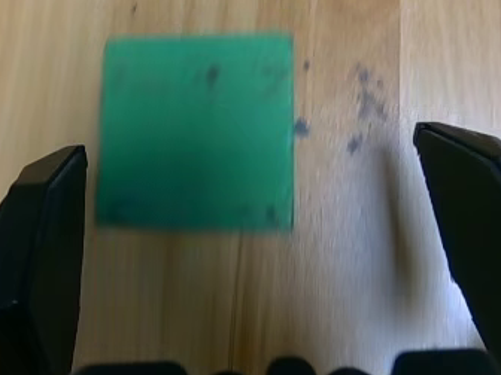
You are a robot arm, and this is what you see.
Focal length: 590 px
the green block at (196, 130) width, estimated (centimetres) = 5.1
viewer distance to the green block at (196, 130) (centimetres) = 15.1
